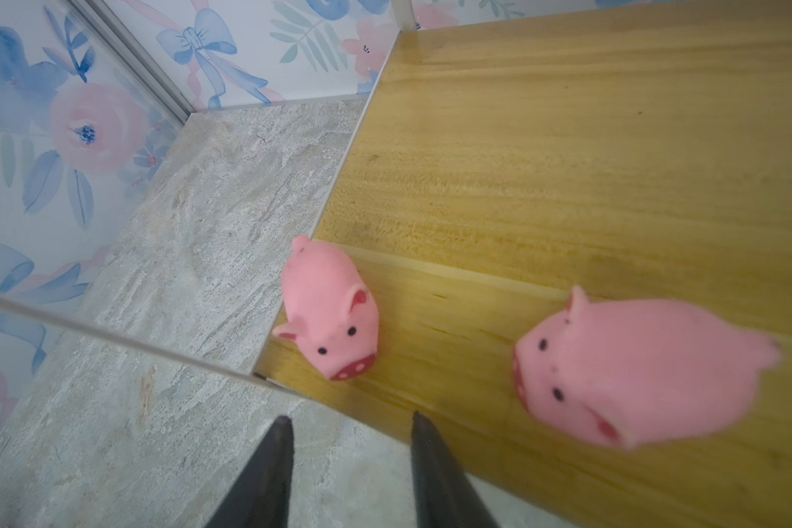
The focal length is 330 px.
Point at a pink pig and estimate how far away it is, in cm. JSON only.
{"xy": [630, 373], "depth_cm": 7.2}
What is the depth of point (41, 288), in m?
0.472
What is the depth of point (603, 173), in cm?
12.1
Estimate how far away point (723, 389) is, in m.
0.067
